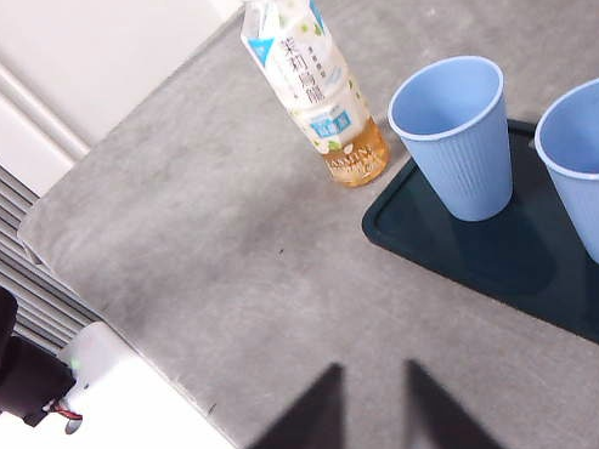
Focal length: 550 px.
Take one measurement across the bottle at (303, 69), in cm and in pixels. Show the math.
Actual size ≈ 6.0 cm
Opposite edges: (272, 87), (338, 51)
Apparent size = √((338 − 272)² + (87 − 51)²) = 75 px
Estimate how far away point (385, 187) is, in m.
0.508
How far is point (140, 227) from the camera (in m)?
0.636
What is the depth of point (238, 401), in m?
0.431
